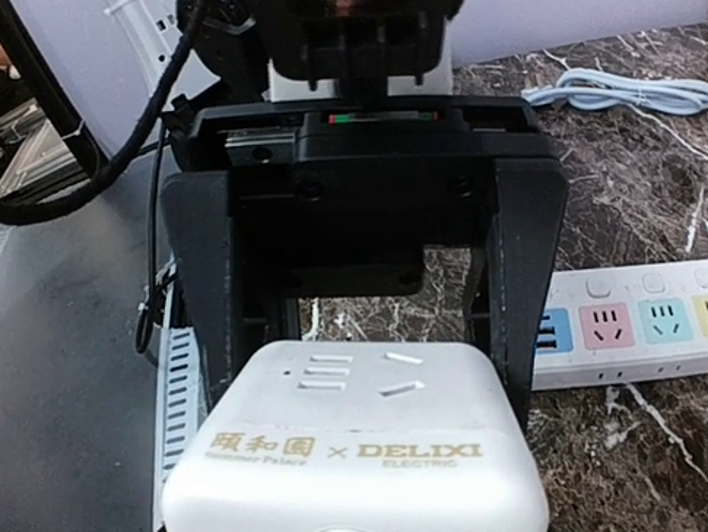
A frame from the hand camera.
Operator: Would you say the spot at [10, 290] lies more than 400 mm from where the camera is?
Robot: yes
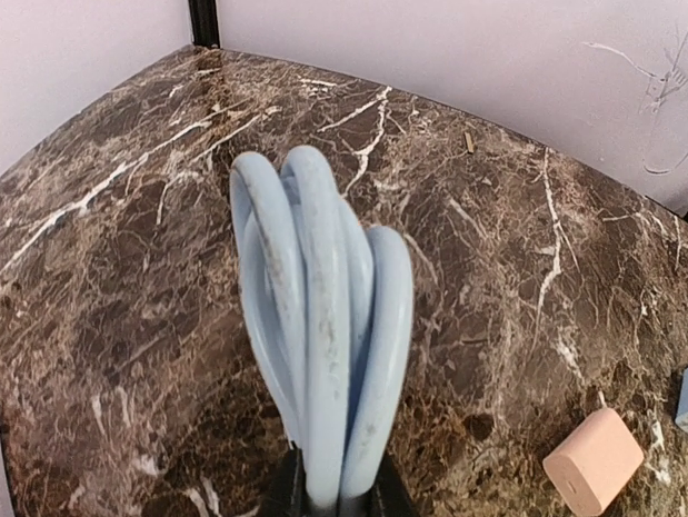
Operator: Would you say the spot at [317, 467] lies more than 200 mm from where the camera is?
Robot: no
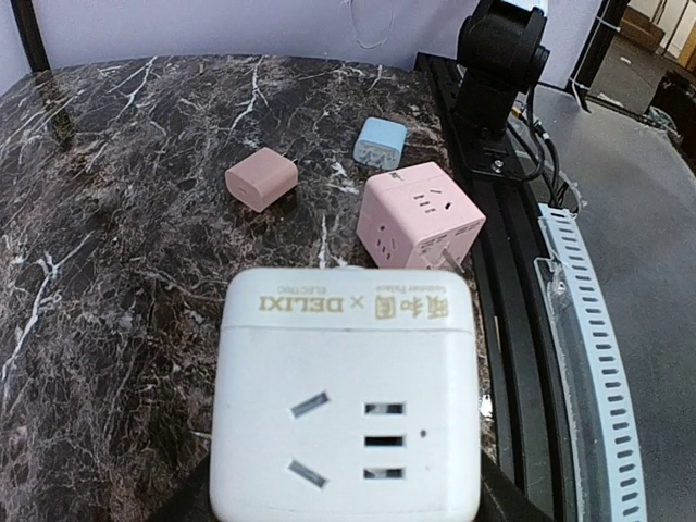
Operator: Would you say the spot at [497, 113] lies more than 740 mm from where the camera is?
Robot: no
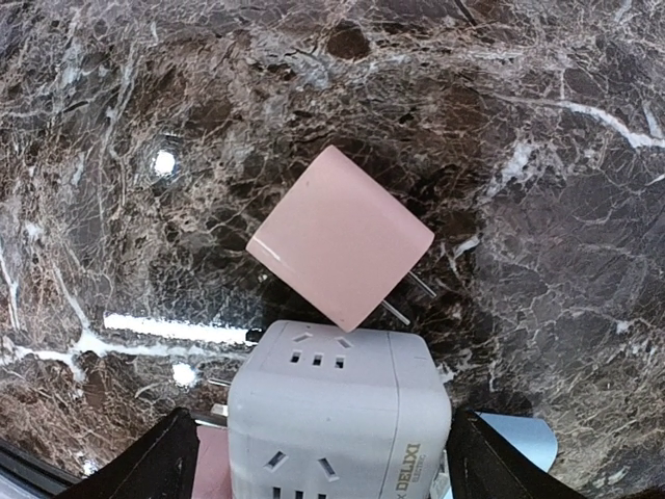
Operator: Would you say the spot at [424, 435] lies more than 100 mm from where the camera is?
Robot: no
